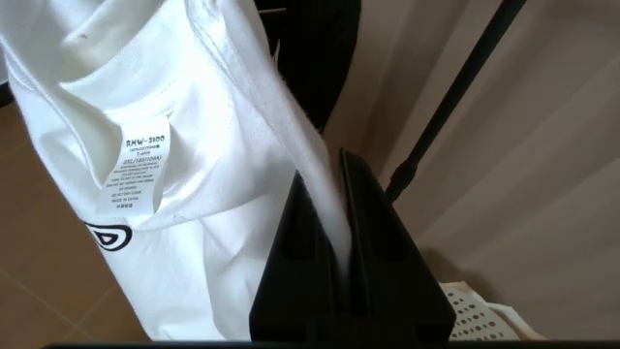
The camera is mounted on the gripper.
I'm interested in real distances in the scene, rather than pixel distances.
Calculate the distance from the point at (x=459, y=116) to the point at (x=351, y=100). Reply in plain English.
The point at (x=351, y=100) lies at a distance from the point at (x=459, y=116) of about 29.9 centimeters.
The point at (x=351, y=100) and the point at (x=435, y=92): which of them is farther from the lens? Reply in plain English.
Of the point at (x=351, y=100) and the point at (x=435, y=92), the more remote from the camera is the point at (x=351, y=100).
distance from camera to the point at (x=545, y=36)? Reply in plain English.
In this image, the depth of the point at (x=545, y=36) is roughly 55.4 centimeters.
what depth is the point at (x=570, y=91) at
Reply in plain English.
Along the camera's viewing axis, the point at (x=570, y=91) is 57.7 centimeters out.
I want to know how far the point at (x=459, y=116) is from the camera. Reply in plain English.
The distance between the lens and the point at (x=459, y=116) is 75.3 centimeters.
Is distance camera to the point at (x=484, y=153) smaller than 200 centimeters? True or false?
true
